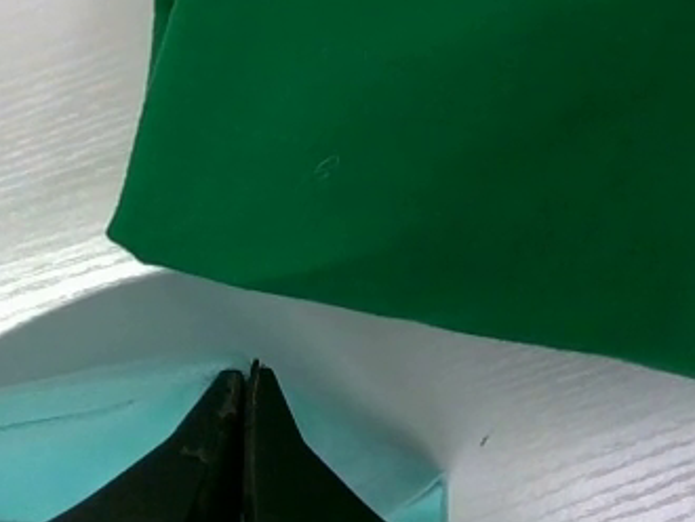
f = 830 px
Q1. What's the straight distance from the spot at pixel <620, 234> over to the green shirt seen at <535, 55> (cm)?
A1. Approximately 4.1 cm.

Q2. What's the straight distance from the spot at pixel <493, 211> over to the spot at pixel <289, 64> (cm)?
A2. Approximately 5.2 cm.

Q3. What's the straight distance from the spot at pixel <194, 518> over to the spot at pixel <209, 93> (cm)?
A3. Approximately 10.7 cm.

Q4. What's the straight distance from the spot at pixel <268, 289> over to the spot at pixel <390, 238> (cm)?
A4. Approximately 2.8 cm.

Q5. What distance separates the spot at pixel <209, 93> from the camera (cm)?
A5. About 16.8 cm from the camera.

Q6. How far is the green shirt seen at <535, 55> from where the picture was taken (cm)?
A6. Roughly 17.0 cm from the viewpoint.

